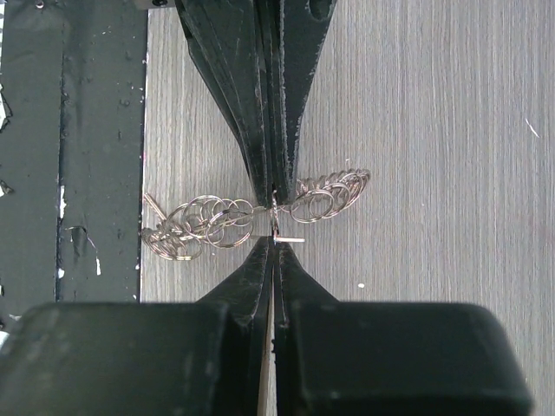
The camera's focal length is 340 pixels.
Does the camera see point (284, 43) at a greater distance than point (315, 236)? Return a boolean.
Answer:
False
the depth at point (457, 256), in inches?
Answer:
12.7 inches
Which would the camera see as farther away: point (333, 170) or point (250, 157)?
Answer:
Point (333, 170)
